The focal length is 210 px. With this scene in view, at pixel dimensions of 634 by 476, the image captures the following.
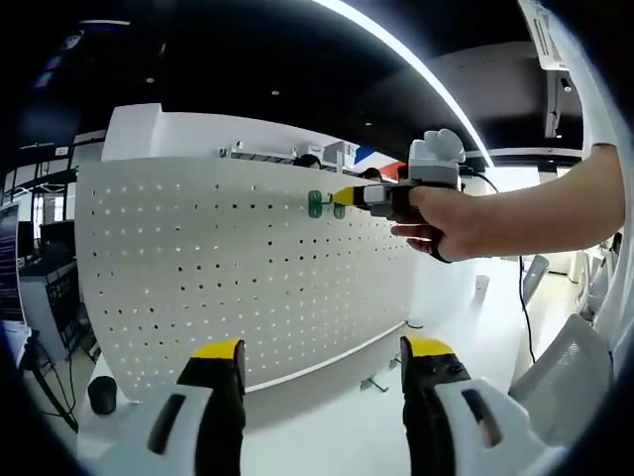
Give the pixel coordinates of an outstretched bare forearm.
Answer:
(555, 203)

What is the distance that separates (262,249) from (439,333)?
0.500 metres

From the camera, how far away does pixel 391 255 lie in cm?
46.8

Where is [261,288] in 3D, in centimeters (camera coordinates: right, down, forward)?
(-8.6, 6.6, 29.0)

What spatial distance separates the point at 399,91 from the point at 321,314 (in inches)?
123.26

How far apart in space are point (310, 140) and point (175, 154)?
205.6 cm

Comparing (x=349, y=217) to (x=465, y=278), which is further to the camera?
(x=465, y=278)

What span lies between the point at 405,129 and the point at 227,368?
159.39 inches

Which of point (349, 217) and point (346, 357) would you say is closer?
point (349, 217)

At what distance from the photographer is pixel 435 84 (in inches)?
60.37

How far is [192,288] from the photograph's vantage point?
23.2 centimetres

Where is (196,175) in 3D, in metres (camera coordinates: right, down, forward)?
(-0.156, -0.085, 0.221)

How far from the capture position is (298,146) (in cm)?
298.0

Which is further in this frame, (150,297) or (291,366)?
(291,366)

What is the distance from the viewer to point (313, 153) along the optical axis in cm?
269.0

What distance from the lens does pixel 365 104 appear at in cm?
255.4

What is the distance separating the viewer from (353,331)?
41.8cm

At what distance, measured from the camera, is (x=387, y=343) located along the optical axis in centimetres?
45.0
